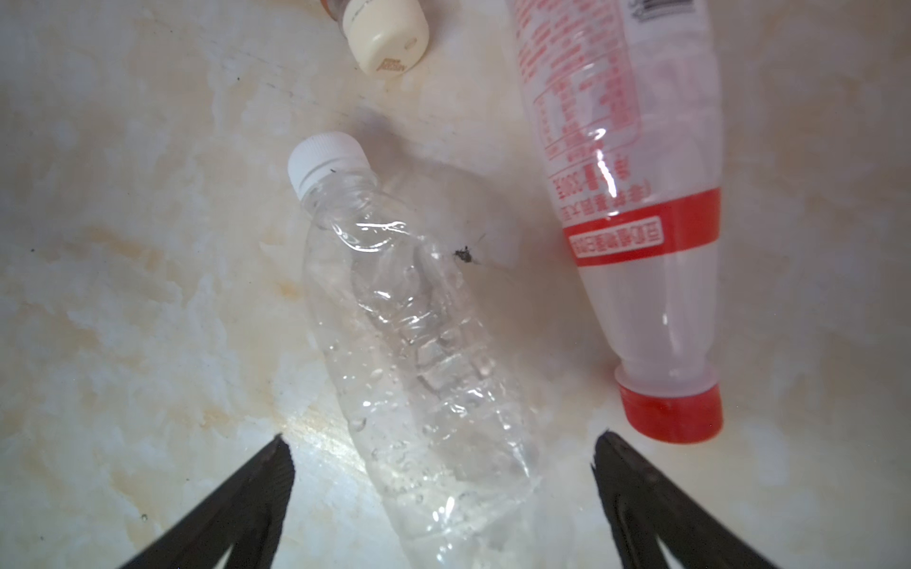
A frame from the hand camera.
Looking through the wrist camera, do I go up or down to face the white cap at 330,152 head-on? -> up
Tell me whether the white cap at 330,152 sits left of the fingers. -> yes
